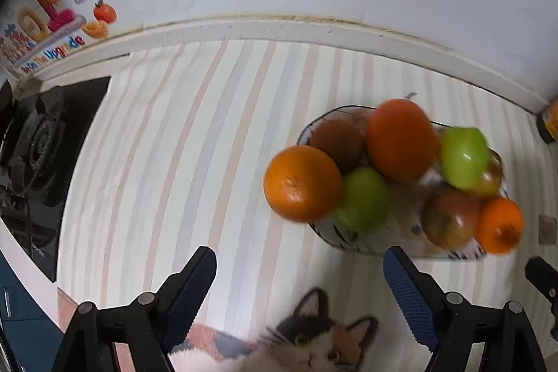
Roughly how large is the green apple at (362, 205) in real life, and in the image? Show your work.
Real size: about 5.8 cm
Edge pixels: (358, 231), (370, 167)
Size in the image = sqrt((370 - 358)^2 + (231 - 167)^2) = 65 px
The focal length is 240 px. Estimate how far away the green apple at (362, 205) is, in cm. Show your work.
Distance from the camera = focal length * real size / size in the image = 240 * 5.8 / 65 = 21.4 cm
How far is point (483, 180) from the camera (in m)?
0.20
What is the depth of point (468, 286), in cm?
22.1
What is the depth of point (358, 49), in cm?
31.1
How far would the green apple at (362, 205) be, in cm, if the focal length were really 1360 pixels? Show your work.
Distance from the camera = focal length * real size / size in the image = 1360 * 5.8 / 65 = 121.4 cm
